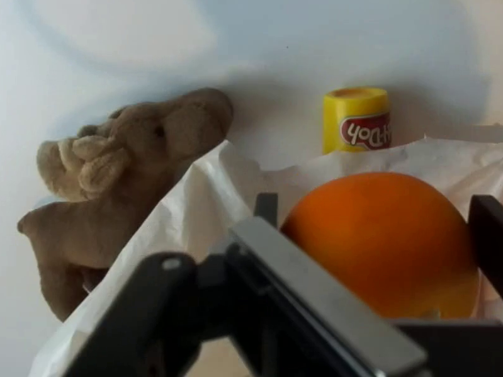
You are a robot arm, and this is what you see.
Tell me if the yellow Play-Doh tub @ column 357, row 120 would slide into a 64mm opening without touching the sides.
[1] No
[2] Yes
[2]
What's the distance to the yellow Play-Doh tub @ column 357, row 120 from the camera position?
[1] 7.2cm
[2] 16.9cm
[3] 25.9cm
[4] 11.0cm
[3]
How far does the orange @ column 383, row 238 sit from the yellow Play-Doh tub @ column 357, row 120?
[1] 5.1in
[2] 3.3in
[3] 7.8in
[1]
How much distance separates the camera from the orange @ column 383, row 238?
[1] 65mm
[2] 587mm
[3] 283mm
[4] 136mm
[4]
